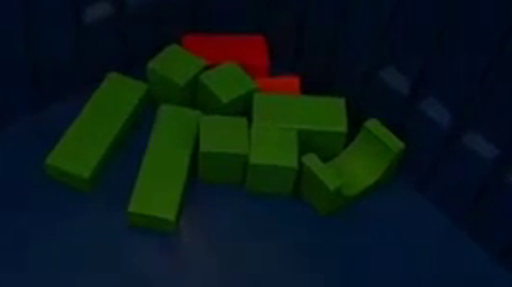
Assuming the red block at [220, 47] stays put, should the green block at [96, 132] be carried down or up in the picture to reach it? Up.
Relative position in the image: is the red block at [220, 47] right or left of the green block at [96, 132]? Right.
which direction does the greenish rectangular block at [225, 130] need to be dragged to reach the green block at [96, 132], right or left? Left.
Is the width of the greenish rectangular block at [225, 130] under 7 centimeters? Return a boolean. True
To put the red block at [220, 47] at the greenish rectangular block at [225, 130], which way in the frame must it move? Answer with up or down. Down.
